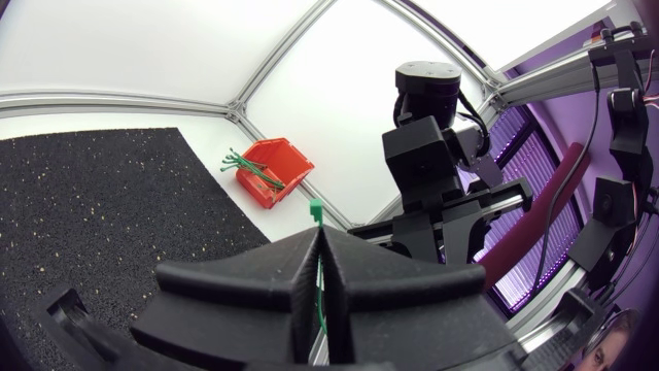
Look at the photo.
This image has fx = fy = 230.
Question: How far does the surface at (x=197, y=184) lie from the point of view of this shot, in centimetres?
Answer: 46.2 cm

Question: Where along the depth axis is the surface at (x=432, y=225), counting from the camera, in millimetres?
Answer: 158 mm

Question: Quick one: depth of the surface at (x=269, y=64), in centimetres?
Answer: 83.2 cm

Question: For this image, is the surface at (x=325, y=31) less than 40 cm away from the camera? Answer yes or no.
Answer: no

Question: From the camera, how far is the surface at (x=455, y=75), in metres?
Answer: 0.165 m

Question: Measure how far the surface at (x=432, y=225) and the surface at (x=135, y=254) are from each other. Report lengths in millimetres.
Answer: 370 mm

